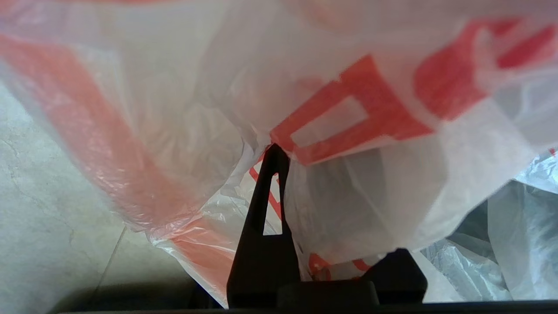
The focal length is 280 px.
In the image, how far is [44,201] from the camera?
14.84 inches

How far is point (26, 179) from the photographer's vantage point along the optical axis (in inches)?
13.81

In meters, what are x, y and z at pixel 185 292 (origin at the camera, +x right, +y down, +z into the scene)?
(-0.184, 0.269, 0.573)

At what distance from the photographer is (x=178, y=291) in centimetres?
57.0

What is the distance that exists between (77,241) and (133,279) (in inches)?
5.44

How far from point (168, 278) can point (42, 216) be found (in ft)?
0.789

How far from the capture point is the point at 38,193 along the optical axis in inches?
14.46

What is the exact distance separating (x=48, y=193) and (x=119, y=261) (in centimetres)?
17.4

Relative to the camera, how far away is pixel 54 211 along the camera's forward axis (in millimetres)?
391

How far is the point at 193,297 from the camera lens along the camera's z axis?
53.8cm

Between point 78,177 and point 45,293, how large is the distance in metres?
0.301

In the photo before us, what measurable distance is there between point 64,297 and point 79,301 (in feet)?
0.094

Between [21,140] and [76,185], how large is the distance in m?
0.079

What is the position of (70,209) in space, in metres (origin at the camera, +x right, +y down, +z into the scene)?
(-0.286, 0.069, 0.394)

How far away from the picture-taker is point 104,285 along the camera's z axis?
52.2 cm

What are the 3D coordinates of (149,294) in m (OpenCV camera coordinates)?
(-0.243, 0.258, 0.542)

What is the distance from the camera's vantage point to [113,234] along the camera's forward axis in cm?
44.0

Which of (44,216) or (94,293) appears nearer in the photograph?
(44,216)

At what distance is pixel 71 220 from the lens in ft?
1.335
